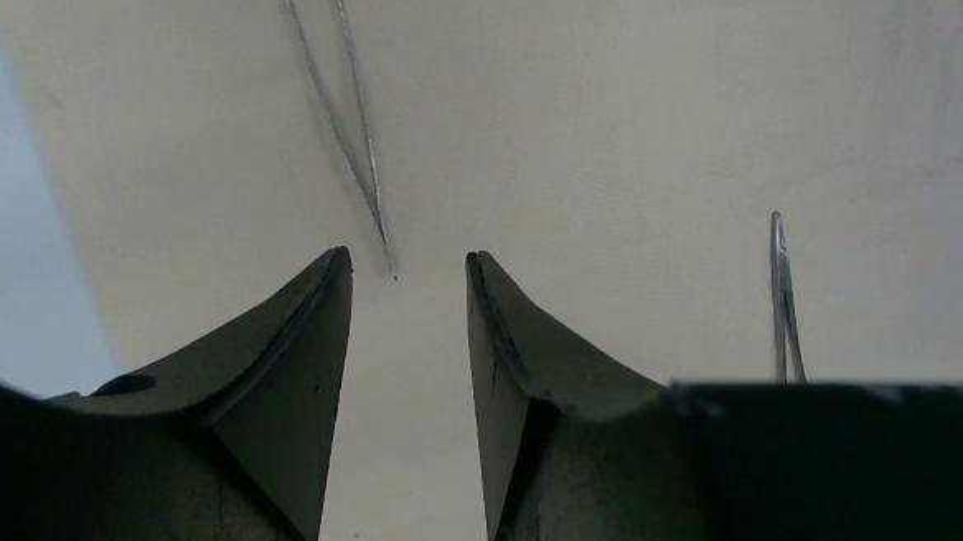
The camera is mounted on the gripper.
L/R of the tweezers at pixel (370, 182) w.r.t. gripper ... left
the tweezers at pixel (370, 182) along-axis distance ahead of gripper ... 10.5cm
